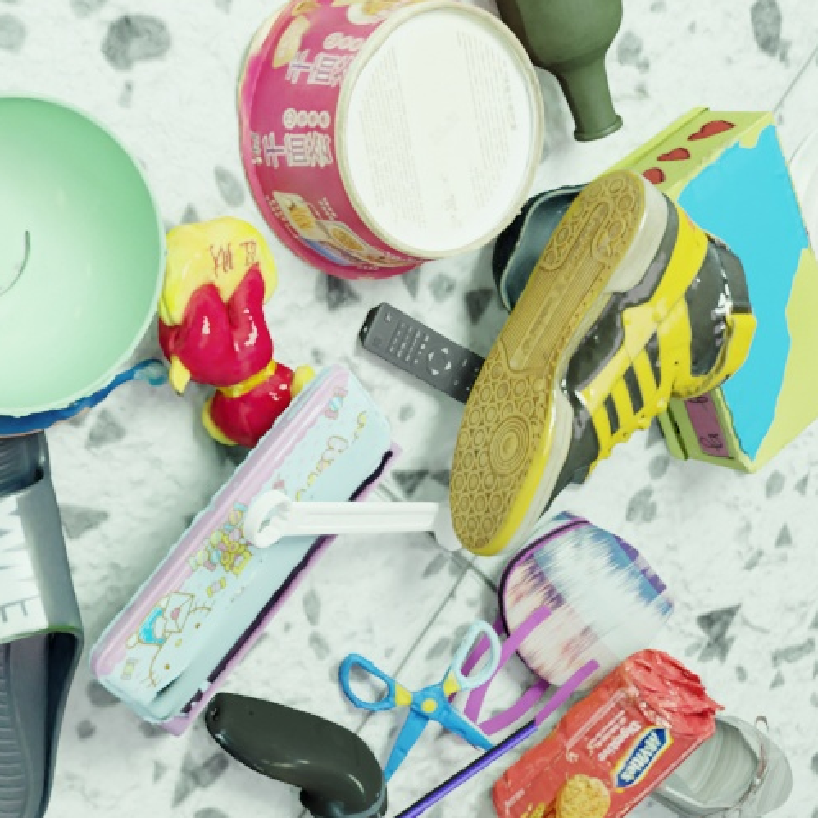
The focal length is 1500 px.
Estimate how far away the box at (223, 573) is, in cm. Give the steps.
Edges: (368, 392), (126, 704)
True size across the line of sight: about 22.1 cm
Apparent size = sqrt((368 - 126)^2 + (704 - 392)^2) = 395 px
Distance from the camera = focal length * true size / apparent size = 1500 * 22.1 / 395 = 83.9 cm
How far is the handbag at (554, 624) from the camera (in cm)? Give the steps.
Edges: (462, 713), (662, 581)
True size across the line of sight: about 16.3 cm
Apparent size = sqrt((662 - 462)^2 + (713 - 581)^2) = 240 px
Distance from the camera = focal length * true size / apparent size = 1500 * 16.3 / 240 = 101.9 cm
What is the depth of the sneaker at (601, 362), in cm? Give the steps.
Edges: (447, 506), (745, 274)
True size across the line of sight: about 22.8 cm
Apparent size = sqrt((745 - 447)^2 + (506 - 274)^2) = 378 px
Distance from the camera = focal length * true size / apparent size = 1500 * 22.8 / 378 = 90.5 cm
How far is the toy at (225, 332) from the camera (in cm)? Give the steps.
Edges: (176, 226), (253, 447)
True size across the line of sight: about 12.8 cm
Apparent size = sqrt((253 - 176)^2 + (447 - 226)^2) = 234 px
Distance from the camera = focal length * true size / apparent size = 1500 * 12.8 / 234 = 82.1 cm
